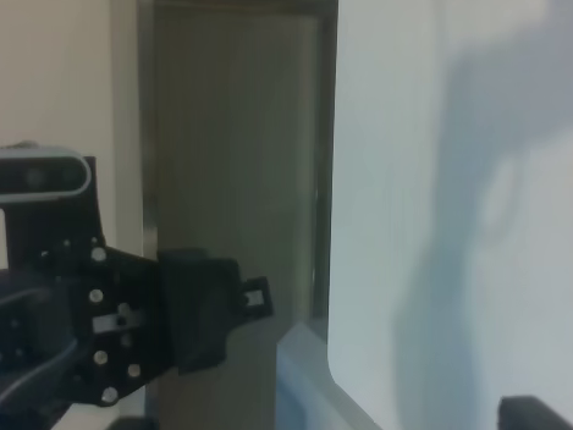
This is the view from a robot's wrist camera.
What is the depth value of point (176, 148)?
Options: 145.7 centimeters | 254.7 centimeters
145.7 centimeters

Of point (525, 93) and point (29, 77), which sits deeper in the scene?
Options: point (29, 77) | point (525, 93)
point (29, 77)

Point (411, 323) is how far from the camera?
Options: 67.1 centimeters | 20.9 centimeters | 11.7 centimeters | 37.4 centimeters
67.1 centimeters

